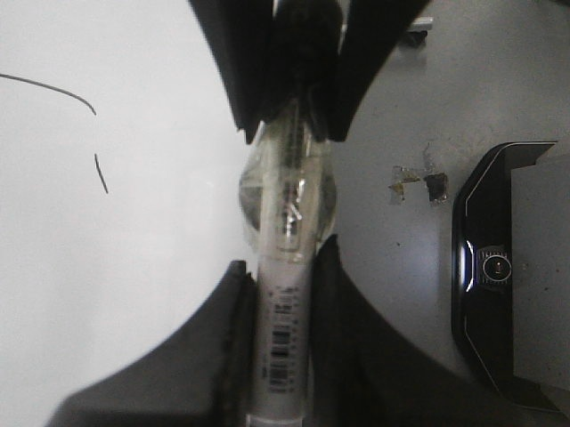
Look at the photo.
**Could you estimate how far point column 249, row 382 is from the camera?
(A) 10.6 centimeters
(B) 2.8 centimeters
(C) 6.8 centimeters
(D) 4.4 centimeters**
(A) 10.6 centimeters

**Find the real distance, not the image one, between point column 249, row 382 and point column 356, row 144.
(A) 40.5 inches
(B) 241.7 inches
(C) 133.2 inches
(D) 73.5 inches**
(A) 40.5 inches

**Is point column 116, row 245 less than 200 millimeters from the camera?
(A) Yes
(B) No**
(B) No

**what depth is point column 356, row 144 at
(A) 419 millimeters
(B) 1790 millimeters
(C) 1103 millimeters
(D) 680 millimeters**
(C) 1103 millimeters

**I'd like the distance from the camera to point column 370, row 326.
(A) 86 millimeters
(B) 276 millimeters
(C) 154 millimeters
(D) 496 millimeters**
(A) 86 millimeters

